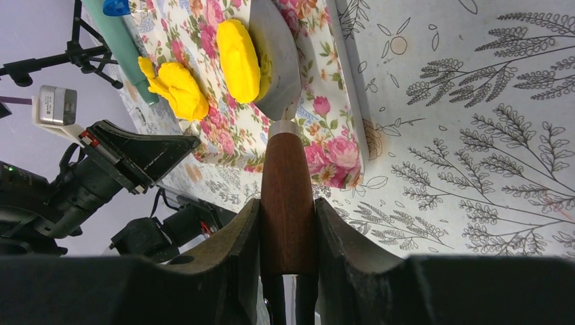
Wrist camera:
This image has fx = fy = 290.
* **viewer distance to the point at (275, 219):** 5 in
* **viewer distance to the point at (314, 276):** 4 in
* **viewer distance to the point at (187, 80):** 13 in
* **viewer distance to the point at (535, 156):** 5 in
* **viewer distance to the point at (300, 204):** 5 in
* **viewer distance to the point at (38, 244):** 13 in
